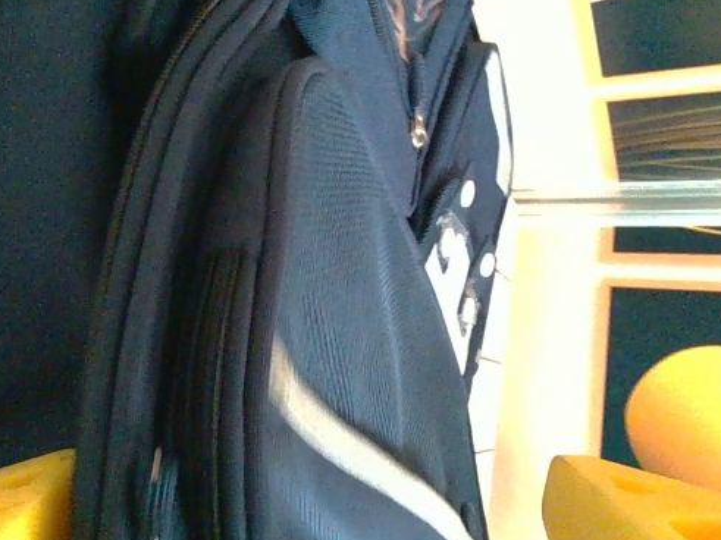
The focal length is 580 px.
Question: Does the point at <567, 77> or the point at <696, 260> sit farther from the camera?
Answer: The point at <696, 260>

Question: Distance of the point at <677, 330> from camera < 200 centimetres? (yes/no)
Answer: Yes

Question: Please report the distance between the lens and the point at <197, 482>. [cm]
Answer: About 8.0 centimetres

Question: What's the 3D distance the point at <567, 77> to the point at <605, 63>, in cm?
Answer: About 3.1 centimetres

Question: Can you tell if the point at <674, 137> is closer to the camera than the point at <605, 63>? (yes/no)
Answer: No

